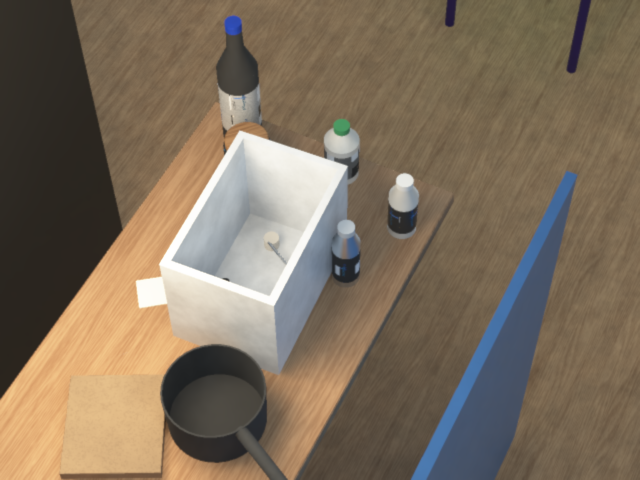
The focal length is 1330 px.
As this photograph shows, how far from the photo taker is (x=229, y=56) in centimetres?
235.7

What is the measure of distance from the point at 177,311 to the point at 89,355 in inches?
7.26

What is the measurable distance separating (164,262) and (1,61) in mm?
595

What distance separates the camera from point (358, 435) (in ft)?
10.159

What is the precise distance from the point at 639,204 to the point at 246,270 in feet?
4.843

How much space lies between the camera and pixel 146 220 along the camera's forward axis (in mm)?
2437

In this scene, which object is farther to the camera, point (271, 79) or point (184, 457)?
point (271, 79)

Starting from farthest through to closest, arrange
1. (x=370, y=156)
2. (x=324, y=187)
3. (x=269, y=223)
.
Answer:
(x=370, y=156) > (x=269, y=223) > (x=324, y=187)

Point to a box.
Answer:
[113, 427]

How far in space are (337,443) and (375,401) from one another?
0.142 meters

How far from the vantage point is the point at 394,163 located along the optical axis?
356.0 centimetres

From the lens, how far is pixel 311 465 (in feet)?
10.019

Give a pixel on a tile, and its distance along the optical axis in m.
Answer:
[151, 292], 2.343 m

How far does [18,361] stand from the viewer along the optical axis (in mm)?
2966

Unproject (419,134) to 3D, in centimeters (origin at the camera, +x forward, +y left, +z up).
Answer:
(361.7, -27.1, 28.7)

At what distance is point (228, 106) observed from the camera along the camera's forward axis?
2.441m

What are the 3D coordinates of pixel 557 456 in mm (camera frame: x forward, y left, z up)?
(3060, -547, -499)

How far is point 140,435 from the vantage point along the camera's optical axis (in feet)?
7.095

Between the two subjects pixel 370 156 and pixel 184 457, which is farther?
pixel 370 156
